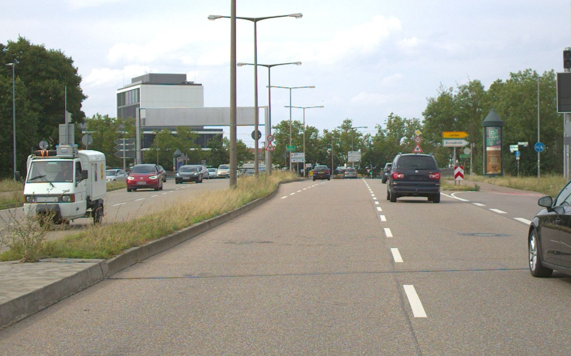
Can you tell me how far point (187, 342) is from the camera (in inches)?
404

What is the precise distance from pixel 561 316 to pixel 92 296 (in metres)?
4.84

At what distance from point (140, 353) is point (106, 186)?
19.7 metres

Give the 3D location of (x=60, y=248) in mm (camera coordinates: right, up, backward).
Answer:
(-2722, -851, -15316)

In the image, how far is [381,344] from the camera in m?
10.3

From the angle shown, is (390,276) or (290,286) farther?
(390,276)

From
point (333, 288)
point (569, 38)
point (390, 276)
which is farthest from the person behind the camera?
point (569, 38)

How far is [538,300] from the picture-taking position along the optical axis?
13.5m

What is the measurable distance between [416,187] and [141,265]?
87.4ft

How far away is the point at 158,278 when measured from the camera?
15.4 meters

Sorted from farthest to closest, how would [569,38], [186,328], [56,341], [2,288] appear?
[569,38]
[2,288]
[186,328]
[56,341]

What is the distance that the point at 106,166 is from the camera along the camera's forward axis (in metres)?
29.1

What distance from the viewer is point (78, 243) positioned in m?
16.6

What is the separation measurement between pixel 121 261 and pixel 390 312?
4.69 metres

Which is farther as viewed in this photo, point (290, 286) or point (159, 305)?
point (290, 286)

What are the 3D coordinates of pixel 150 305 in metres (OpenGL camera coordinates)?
(-1.35, -1.27, -12.66)

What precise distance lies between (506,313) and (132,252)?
19.6 ft

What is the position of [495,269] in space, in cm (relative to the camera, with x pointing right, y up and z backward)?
(290, -126, -1740)

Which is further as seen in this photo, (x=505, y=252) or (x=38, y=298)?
(x=505, y=252)

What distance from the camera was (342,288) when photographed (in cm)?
1456

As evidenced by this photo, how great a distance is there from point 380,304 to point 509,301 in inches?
58.1

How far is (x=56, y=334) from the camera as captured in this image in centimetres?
1076

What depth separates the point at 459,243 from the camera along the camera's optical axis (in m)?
22.5
